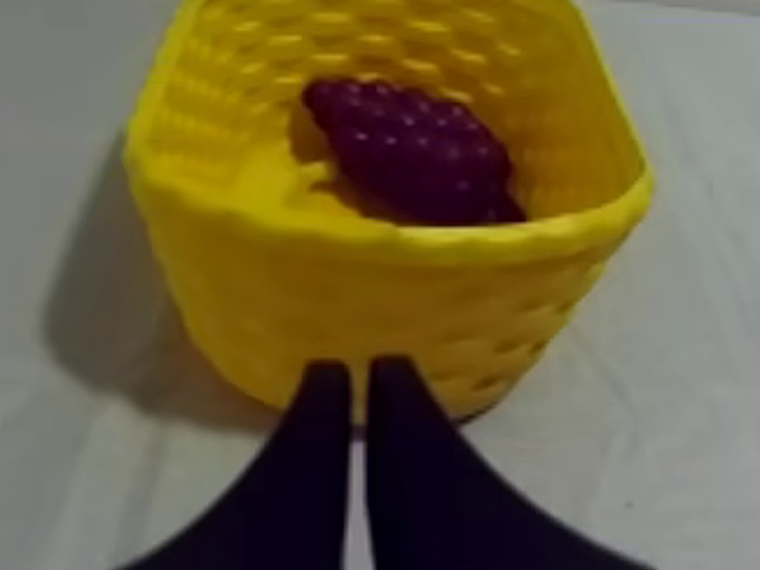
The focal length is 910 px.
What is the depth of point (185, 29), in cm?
39.4
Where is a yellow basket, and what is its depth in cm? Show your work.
Pixel: (253, 290)
Edge pixels: (126, 170), (652, 191)
Apparent size = √((652 − 126)² + (191 − 170)²) = 526 px
Actual size ≈ 18.0 cm
Depth = focal length × actual size ÷ apparent size = 910 × 18.0 ÷ 526 = 31.1 cm
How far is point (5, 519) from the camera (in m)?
0.303
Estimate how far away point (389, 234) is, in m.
0.272
